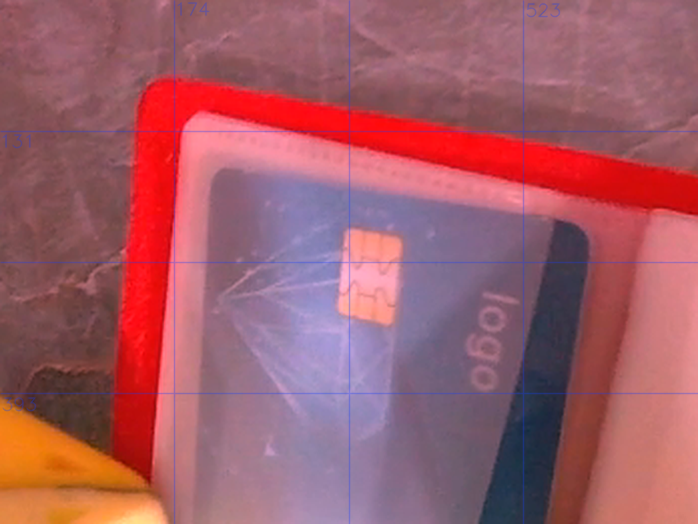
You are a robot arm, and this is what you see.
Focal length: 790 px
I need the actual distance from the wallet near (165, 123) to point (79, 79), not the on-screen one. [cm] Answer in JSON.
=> {"value_cm": 2.7}
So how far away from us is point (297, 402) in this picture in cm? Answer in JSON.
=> {"value_cm": 10.5}
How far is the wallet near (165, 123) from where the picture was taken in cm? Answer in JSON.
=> {"value_cm": 12.1}
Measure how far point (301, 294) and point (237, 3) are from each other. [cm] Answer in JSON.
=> {"value_cm": 4.6}
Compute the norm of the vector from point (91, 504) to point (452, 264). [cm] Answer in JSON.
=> {"value_cm": 6.1}
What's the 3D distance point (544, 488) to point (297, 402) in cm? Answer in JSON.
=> {"value_cm": 3.5}
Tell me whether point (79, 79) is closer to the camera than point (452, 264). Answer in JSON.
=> {"value": false}
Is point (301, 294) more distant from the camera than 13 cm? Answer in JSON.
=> {"value": false}
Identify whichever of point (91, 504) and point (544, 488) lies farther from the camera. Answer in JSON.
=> {"value": "point (91, 504)"}
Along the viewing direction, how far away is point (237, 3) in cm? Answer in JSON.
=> {"value_cm": 12.1}
